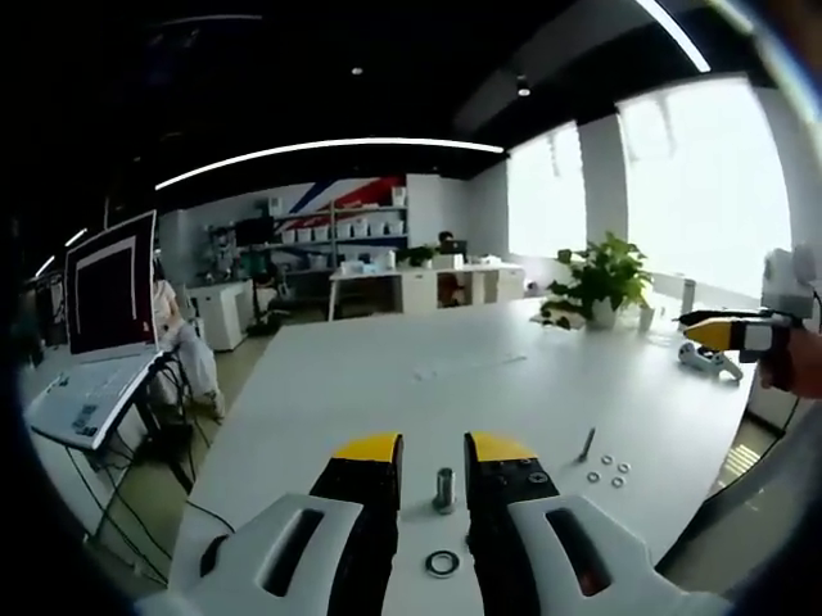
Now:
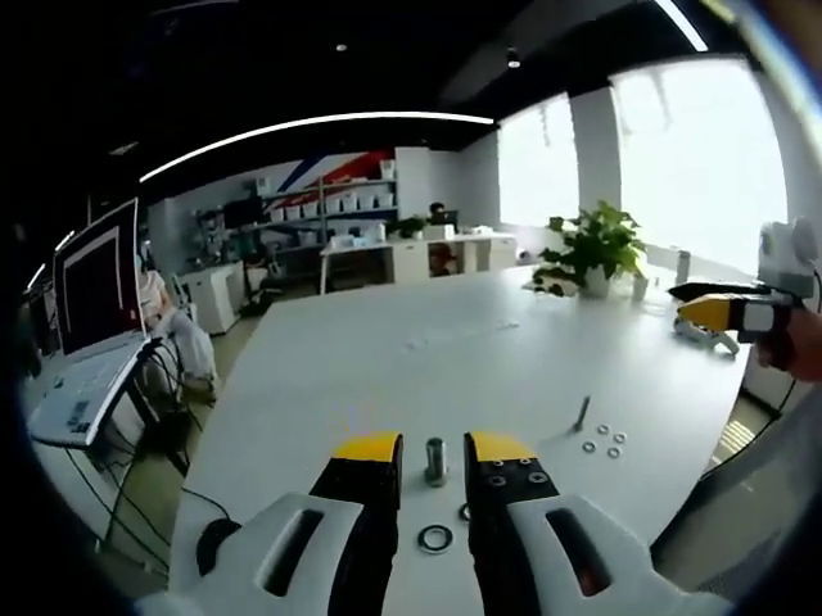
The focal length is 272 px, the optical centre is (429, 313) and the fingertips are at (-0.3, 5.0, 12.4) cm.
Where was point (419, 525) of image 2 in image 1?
[427, 550]
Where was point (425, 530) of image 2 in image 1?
[433, 555]
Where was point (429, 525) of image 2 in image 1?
[437, 550]
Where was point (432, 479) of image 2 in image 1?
[440, 506]
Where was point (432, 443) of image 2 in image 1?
[442, 473]
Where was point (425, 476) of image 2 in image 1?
[434, 504]
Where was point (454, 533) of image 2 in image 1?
[461, 559]
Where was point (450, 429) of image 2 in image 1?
[458, 458]
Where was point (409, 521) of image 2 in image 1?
[416, 544]
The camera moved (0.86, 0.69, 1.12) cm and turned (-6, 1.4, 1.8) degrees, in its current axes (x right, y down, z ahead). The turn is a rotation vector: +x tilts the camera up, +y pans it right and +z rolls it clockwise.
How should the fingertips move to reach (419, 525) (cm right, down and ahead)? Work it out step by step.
In image 1: (427, 550)
Lens distortion: too large to triangulate
Estimated depth ≈ 21.8 cm
Right of the camera ≈ -1.0 cm
Down from the camera ≈ 22.0 cm
From the fingertips = (right, down, depth) − fingertips = (-1.0, 22.0, 21.8) − (-0.3, 5.0, 12.4) = (-0.7, 17.0, 9.4) cm
Between the fingers? no
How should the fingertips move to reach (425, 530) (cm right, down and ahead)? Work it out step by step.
In image 1: (433, 555)
Lens distortion: too large to triangulate
Estimated depth ≈ 21.2 cm
Right of the camera ≈ -0.3 cm
Down from the camera ≈ 22.3 cm
From the fingertips = (right, down, depth) − fingertips = (-0.3, 22.3, 21.2) − (-0.3, 5.0, 12.4) = (0.0, 17.3, 8.8) cm
Between the fingers? no
